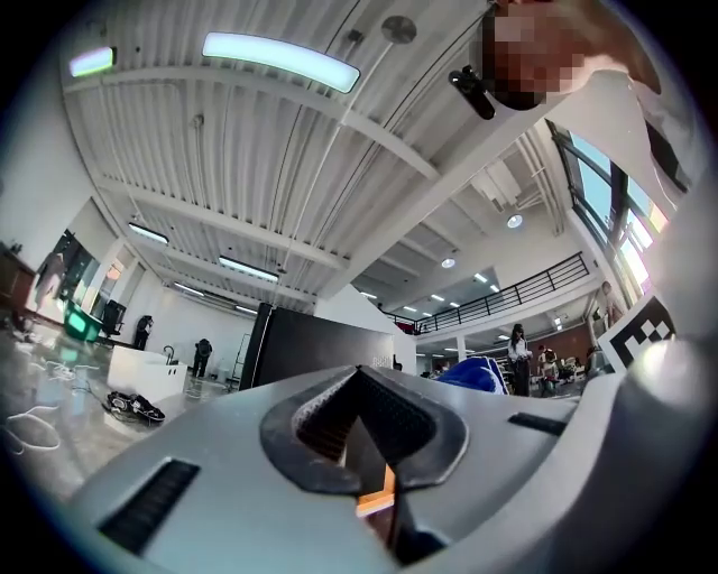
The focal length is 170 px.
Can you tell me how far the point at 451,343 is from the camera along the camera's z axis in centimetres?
644.5

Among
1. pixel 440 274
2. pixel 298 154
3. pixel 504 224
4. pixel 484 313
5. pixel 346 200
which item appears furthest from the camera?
pixel 440 274

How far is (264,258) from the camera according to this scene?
124.22 inches

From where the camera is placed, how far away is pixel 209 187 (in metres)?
1.727

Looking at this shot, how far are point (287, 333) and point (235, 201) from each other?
258.5 centimetres

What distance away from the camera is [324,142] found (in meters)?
1.360

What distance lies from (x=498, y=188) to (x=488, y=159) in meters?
4.148

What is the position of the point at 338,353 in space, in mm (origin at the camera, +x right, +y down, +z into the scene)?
(-47, 178, 410)

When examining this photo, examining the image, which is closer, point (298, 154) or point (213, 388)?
point (298, 154)

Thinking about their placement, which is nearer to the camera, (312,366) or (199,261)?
(312,366)

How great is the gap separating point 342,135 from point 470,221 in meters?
5.070

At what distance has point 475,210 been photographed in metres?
4.322

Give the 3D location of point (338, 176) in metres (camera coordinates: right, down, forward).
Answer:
(-0.205, -1.191, 1.694)

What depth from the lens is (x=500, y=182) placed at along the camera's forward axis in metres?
3.411

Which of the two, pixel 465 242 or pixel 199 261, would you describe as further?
pixel 465 242

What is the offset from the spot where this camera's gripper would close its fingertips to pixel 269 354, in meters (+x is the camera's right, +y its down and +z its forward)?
(-0.198, 0.103, 0.223)

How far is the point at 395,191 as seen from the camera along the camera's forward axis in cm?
179.2

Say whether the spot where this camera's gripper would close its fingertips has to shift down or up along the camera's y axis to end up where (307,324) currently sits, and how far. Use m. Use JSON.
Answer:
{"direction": "down", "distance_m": 0.047}

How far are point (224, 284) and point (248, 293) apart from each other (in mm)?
746

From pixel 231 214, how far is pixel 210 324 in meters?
3.981

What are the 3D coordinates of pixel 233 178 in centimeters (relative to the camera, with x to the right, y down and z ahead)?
(-155.4, -133.3, 166.7)

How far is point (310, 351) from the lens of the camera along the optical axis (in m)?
0.379

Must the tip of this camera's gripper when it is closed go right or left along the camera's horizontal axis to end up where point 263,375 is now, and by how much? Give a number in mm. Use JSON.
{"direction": "left", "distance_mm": 207}

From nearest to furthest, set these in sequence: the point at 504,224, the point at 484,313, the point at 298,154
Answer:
the point at 298,154 < the point at 504,224 < the point at 484,313

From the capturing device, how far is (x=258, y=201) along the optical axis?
6.548 ft

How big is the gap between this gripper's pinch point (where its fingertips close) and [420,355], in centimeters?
780.5

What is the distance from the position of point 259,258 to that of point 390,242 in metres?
2.624
